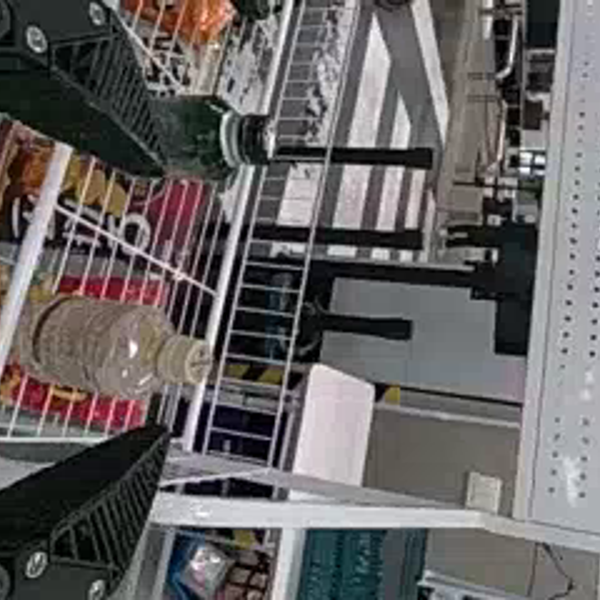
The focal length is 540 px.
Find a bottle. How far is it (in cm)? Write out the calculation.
Position in the image: (103, 346)
Endpoints: (19, 334), (210, 363)
Apparent size = sqrt((210 - 19)**2 + (363 - 334)**2) = 193 px
True size ~ 12.9 cm
Distance from the camera = focal length * true size / apparent size = 540 * 12.9 / 193 = 36.1 cm
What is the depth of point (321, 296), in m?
2.460
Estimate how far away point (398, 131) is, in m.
4.815
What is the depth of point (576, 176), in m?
0.564
